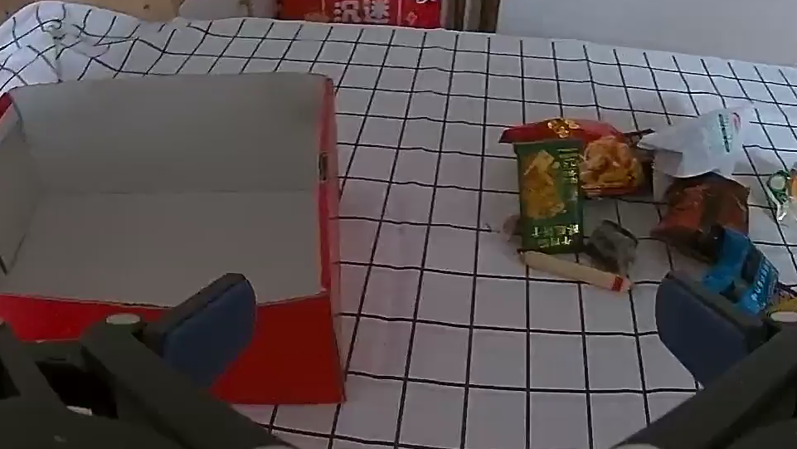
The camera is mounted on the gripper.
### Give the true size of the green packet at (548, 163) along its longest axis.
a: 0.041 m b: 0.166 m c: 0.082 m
c: 0.082 m

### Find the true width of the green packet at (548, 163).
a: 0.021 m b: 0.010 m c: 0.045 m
c: 0.045 m

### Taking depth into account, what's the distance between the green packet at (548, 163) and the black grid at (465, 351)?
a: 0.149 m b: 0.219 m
a: 0.149 m

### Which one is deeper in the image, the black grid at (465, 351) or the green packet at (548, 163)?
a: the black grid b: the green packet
b: the green packet

